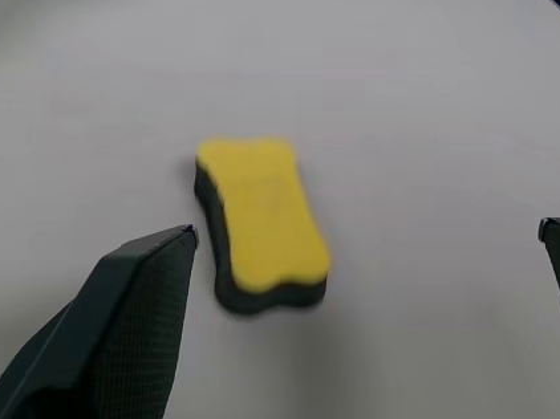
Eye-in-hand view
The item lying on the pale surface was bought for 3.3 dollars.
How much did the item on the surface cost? 3.3 dollars
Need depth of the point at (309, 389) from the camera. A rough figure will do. 153mm
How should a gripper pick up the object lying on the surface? Gently, by its narrower middle
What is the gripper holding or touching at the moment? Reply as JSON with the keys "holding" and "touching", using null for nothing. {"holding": null, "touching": null}
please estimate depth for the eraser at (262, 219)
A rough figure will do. 174mm
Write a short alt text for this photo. A yellow and black eraser lies on a plain pale surface between the dark fingers of a gripper.
